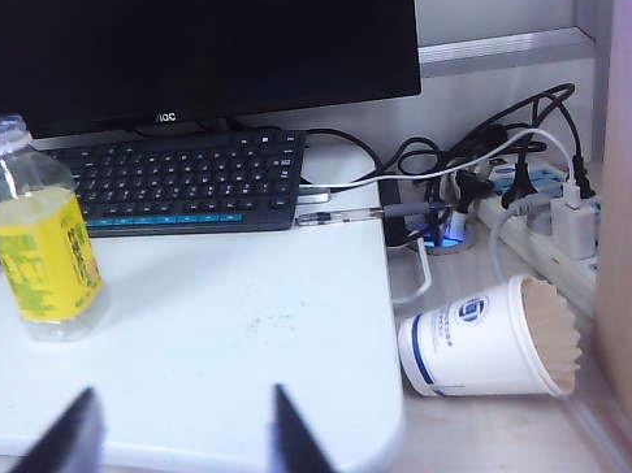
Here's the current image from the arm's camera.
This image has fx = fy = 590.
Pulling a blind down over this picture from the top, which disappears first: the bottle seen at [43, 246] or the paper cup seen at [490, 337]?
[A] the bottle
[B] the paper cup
[A] the bottle
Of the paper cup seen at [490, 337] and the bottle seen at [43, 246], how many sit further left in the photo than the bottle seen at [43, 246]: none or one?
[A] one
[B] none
[B] none
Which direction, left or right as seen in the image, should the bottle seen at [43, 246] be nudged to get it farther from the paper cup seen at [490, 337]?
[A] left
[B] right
[A] left
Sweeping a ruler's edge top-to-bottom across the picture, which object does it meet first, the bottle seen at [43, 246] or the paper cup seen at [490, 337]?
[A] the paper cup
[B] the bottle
[B] the bottle
